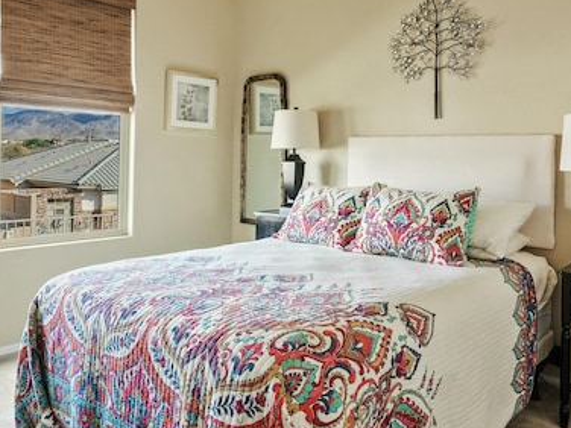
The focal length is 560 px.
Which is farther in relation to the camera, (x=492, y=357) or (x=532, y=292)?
(x=532, y=292)

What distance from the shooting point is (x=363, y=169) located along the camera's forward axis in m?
3.78

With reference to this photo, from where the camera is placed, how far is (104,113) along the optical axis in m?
4.02

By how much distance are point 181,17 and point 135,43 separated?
0.47 meters

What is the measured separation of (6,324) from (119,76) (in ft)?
5.88

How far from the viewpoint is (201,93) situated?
4.47 metres

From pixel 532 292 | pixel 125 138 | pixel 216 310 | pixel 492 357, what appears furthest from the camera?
pixel 125 138

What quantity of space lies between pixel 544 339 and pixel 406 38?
2026 millimetres

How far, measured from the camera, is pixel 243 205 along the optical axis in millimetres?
4716

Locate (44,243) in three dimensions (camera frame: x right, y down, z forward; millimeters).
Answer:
(-1590, 195, 3786)

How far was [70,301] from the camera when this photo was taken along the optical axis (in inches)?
83.2

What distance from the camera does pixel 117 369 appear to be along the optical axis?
1.82 meters

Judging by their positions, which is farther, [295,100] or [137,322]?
[295,100]

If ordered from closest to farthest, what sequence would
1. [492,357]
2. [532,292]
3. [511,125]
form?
[492,357]
[532,292]
[511,125]

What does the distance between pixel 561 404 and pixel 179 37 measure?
3.54m

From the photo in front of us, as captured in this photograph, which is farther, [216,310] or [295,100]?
[295,100]

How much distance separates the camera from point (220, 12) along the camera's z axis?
15.1 ft

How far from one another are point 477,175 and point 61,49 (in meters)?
2.74

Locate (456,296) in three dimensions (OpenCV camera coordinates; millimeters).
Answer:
(656, 317, 2108)

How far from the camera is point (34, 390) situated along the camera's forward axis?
7.37 feet

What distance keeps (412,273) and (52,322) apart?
4.75 feet

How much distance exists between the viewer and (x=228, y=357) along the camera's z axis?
149 cm

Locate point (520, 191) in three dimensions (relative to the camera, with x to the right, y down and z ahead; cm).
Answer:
(131, -12, 305)
